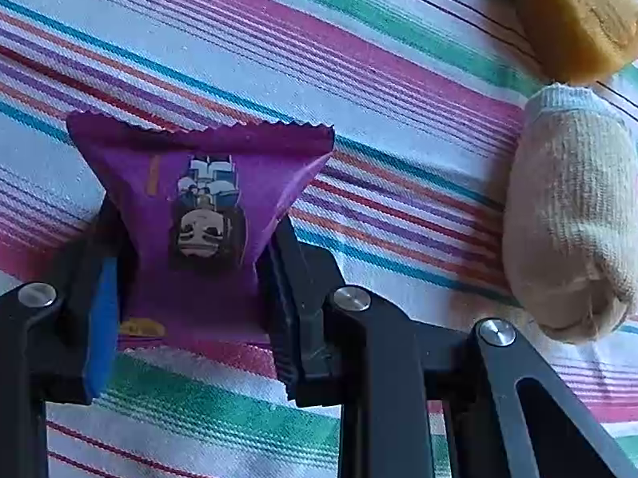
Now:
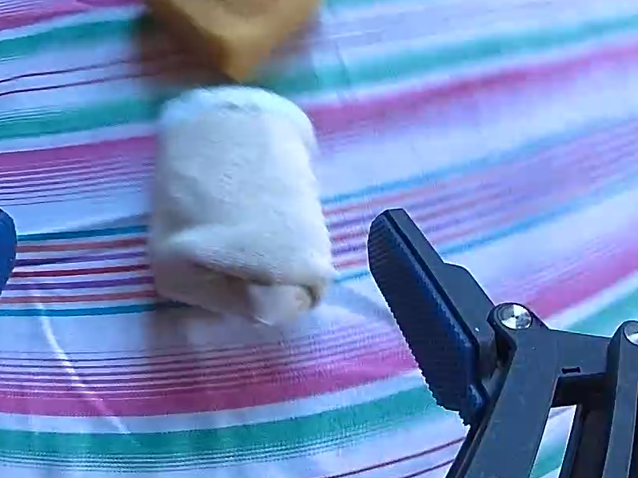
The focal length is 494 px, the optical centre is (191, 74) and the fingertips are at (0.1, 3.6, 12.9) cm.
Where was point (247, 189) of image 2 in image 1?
[630, 206]
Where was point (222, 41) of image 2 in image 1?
[600, 55]
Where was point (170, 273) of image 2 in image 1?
[559, 260]
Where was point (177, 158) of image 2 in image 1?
[586, 145]
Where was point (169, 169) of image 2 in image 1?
[578, 152]
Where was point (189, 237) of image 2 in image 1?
[596, 231]
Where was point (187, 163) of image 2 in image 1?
[596, 155]
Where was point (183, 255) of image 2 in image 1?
[590, 246]
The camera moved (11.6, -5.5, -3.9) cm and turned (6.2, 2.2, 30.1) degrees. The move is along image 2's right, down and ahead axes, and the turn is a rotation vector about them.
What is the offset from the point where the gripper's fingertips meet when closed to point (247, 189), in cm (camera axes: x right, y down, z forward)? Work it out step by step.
In image 1: (630, 206)
Lens distortion: too large to triangulate
Estimated depth ~ 14.4 cm
Right of the camera = (x - centre x) * depth / focal length = (247 - 191) * 14.4 / 494 = 1.6 cm
Down from the camera = (y - centre y) * depth / focal length = (189 - 74) * 14.4 / 494 = 3.4 cm
From the fingertips = (right, down, depth) - fingertips = (1.6, 3.4, 14.4) - (0.1, 3.6, 12.9) = (1.5, -0.2, 1.5) cm
Between the fingers? maybe
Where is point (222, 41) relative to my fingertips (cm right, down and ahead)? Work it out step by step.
In image 1: (600, 55)
Lens distortion: too large to triangulate
Estimated depth ~ 18.9 cm
Right of the camera = (x - centre x) * depth / focal length = (222 - 191) * 18.9 / 494 = 1.2 cm
Down from the camera = (y - centre y) * depth / focal length = (41 - 74) * 18.9 / 494 = -1.3 cm
From the fingertips = (right, down, depth) - fingertips = (1.2, -1.3, 18.9) - (0.1, 3.6, 12.9) = (1.1, -4.9, 6.0) cm
Between the fingers? no
